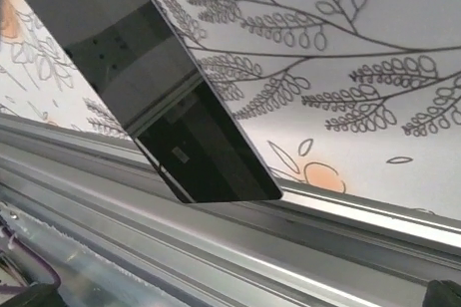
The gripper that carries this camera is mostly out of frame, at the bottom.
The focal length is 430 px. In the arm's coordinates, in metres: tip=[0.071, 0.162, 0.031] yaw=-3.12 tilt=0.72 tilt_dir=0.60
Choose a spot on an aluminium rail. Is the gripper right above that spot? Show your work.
Aluminium rail: at (373, 237)
Where the gripper would land: (315, 215)
Offset right in the picture ≈ 0.015 m
Offset up in the picture ≈ -0.001 m
Picture right, in the arm's axes = (cos(yaw), sin(yaw)) = (cos(-3.12), sin(-3.12)) = (-1.000, -0.022)
Picture up, in the arm's axes = (-sin(yaw), cos(yaw)) = (0.022, -1.000)
Move = offset right × picture right + offset up × picture up = 0.015 × (-1.000, -0.022) + (-0.001) × (0.022, -1.000) = (-0.015, 0.001) m
New position = tip + move = (0.071, 0.162) + (-0.015, 0.001) = (0.056, 0.163) m
Distance to move = √((-0.015)² + 0.001²) = 0.015 m
Lined up (within 0.02 m)? 0.015 < 0.02, so yes
